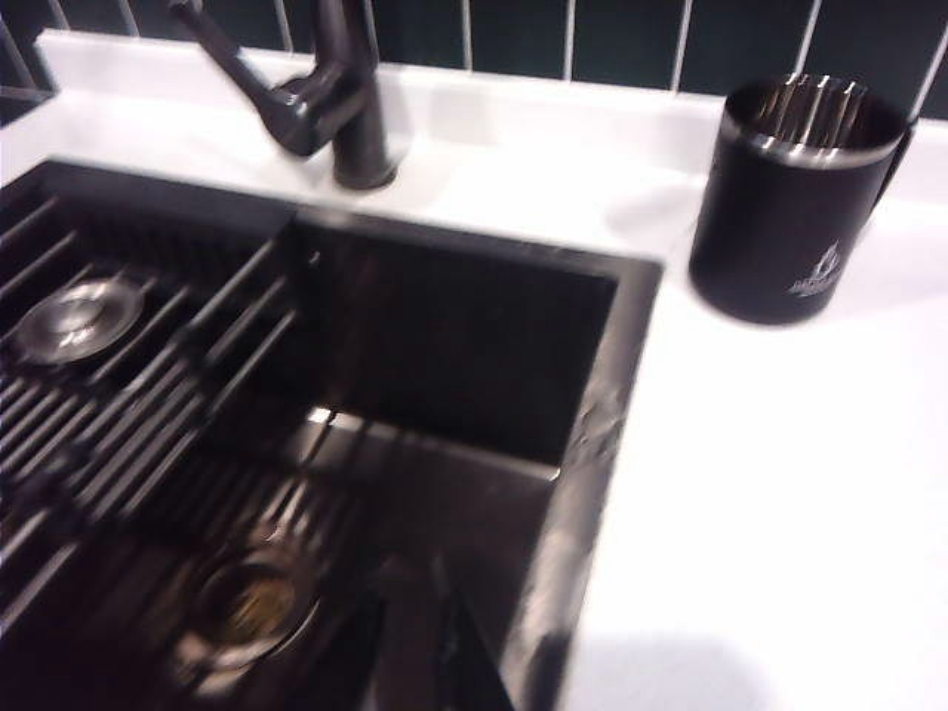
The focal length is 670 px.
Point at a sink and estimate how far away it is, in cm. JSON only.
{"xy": [446, 341], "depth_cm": 50.1}
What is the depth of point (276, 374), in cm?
60.4
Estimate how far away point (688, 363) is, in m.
0.37
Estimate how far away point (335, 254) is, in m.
0.48
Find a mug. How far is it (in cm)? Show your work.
Pixel: (791, 208)
Edges: (713, 159), (860, 232)
Size in the image = sqrt((860 - 713)^2 + (232 - 159)^2) = 164 px
Actual size ≈ 8.3 cm
Distance from the camera = focal length * actual size / size in the image = 670 * 8.3 / 164 = 33.9 cm
